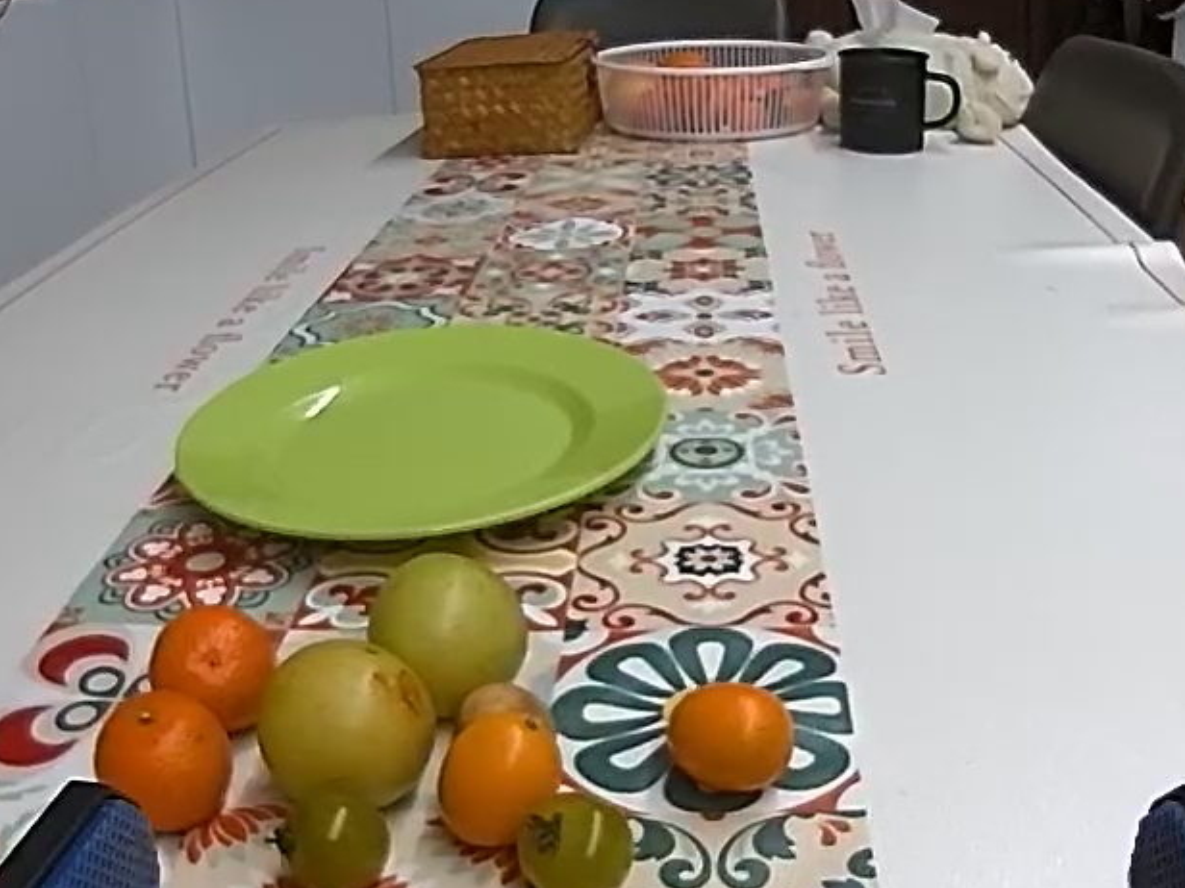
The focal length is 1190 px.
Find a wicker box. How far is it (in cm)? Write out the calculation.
Location: (504, 89)
Edge pixels: (421, 99), (594, 89)
Apparent size = √((594 - 421)² + (99 - 89)²) = 173 px
Physical size ≈ 17.1 cm
Depth = focal length · physical size / apparent size = 1190 · 17.1 / 173 = 117.6 cm
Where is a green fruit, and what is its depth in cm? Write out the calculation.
Location: (451, 619)
Edge pixels: (397, 567), (503, 679)
Apparent size = √((503 - 397)² + (679 - 567)²) = 154 px
Physical size ≈ 4.6 cm
Depth = focal length · physical size / apparent size = 1190 · 4.6 / 154 = 35.5 cm
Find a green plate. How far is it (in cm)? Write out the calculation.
Location: (451, 427)
Edge pixels: (175, 468), (664, 398)
Apparent size = √((664 - 175)² + (468 - 398)²) = 494 px
Physical size ≈ 21.7 cm
Depth = focal length · physical size / apparent size = 1190 · 21.7 / 494 = 52.3 cm
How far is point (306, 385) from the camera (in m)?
0.57
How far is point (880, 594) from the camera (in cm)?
41.3
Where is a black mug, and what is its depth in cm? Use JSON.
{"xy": [889, 81], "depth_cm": 106.5}
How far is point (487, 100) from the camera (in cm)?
111.4
